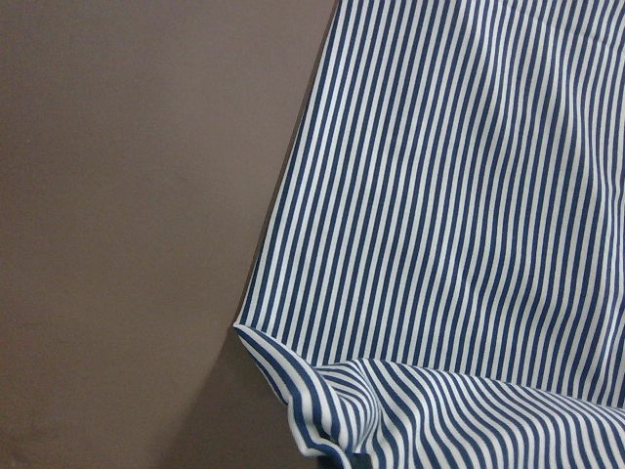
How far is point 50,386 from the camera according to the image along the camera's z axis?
0.237 m

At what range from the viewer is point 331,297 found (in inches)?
9.94

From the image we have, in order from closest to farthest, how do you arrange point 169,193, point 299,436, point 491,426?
1. point 299,436
2. point 491,426
3. point 169,193

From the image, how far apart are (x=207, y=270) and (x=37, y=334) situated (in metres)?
0.094

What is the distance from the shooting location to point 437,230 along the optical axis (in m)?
0.262

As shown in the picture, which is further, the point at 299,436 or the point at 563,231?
the point at 563,231

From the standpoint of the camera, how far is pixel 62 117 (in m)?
0.249

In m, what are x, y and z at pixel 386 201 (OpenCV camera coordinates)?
(0.042, -0.020, 0.260)

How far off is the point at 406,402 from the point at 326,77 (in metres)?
0.182

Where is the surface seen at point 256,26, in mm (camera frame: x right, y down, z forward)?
(-33, -122, 263)

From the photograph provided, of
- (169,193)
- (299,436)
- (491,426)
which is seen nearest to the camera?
(299,436)

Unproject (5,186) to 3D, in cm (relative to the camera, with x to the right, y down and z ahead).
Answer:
(-16.5, -2.7, 24.3)

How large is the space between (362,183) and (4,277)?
20.0cm

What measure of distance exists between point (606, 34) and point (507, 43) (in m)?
0.067

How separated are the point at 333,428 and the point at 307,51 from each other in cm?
20.3

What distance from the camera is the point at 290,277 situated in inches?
9.90

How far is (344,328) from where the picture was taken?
0.827ft

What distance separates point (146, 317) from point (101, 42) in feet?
0.509

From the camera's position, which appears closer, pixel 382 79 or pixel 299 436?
pixel 299 436

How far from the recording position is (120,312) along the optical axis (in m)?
0.244

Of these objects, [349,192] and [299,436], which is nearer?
[299,436]

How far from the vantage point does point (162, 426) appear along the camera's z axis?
9.47 inches

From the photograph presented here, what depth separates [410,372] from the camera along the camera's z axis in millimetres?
243
